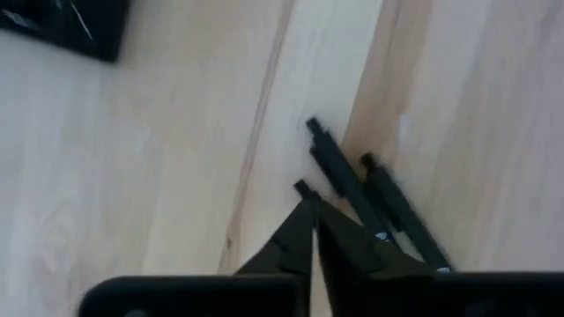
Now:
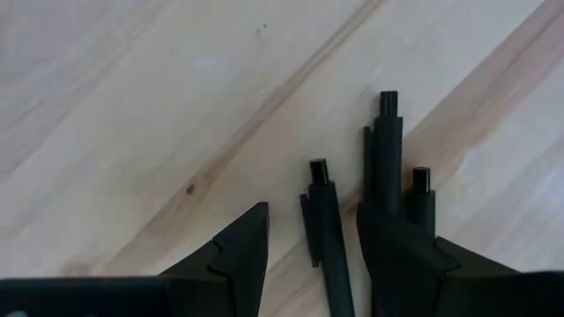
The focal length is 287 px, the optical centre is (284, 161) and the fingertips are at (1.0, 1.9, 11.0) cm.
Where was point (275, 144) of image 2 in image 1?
[264, 187]
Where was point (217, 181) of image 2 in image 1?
[242, 228]
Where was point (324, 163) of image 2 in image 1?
[302, 181]
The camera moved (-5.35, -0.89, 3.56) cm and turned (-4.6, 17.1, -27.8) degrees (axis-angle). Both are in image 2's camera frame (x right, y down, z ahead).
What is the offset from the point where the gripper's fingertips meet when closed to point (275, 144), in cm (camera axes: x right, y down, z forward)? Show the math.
Same point in image 1: (264, 187)
Lens distortion: small
Without the rotation = (264, 187) rotated by (4.6, -17.1, 27.8) degrees = (172, 131)
Parallax in x = 172 − 275 = -103 px
Pixels from centre = 172 − 284 = -112 px
Depth = (focal length × move right − pixels from centre × move ahead) / parallax = (287 × (-5.35) − (-112) × 3.56) / (-103) = (-1535.45 − (-398.72)) / (-103) = -1136.73 / (-103) = 11.0 cm
Right of the camera = (x − centre x) × depth / focal length = (275 − 284) × 11.0 / 287 = -0.3 cm
Down from the camera = (y − centre y) × depth / focal length = (144 − 161) × 11.0 / 287 = -0.7 cm
Offset = (right, down, depth) − fingertips = (-0.3, -0.7, 11.0) − (1.0, 1.9, 11.0) = (-1.3, -2.6, 0.0) cm
If I closed now, would that point be between the fingertips? no
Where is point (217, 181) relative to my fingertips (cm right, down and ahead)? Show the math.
Same point in image 1: (242, 228)
Lens distortion: small
Without the rotation = (242, 228) rotated by (4.6, -17.1, 27.8) degrees = (128, 159)
Parallax in x = 128 − 217 = -89 px
Pixels from centre = 128 − 284 = -156 px
Depth = (focal length × move right − pixels from centre × move ahead) / parallax = (287 × (-5.35) − (-156) × 3.56) / (-89) = (-1535.45 − (-555.36)) / (-89) = -980.09 / (-89) = 11.0 cm
Right of the camera = (x − centre x) × depth / focal length = (217 − 284) × 11.0 / 287 = -2.6 cm
Down from the camera = (y − centre y) × depth / focal length = (181 − 161) × 11.0 / 287 = 0.8 cm
Offset = (right, down, depth) − fingertips = (-2.6, 0.8, 11.0) − (1.0, 1.9, 11.0) = (-3.6, -1.1, 0.0) cm
If I closed now, would that point be between the fingertips? maybe
